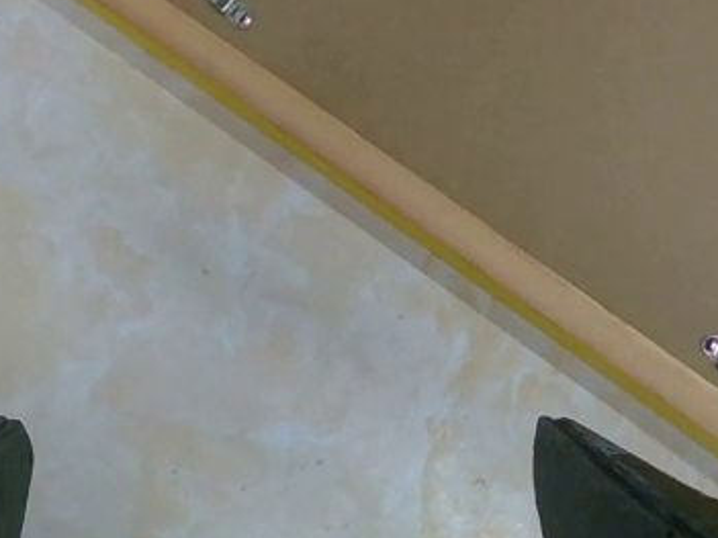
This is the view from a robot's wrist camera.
Query: how about the point at column 491, row 377, is it farther than 20 centimeters from the camera
Result: yes
Query: how about the point at column 35, row 344, is it farther than 51 centimeters from the camera
Result: no
Query: how about the point at column 203, row 494, is it farther than 20 centimeters from the camera
Result: yes
Query: how about the point at column 682, row 50, is it farther than 10 centimeters from the camera
Result: yes
Query: how about the point at column 629, row 183, is it farther than 60 centimeters from the camera
Result: no
Query: how about the point at column 604, row 230, is it farther than 80 centimeters from the camera
Result: no
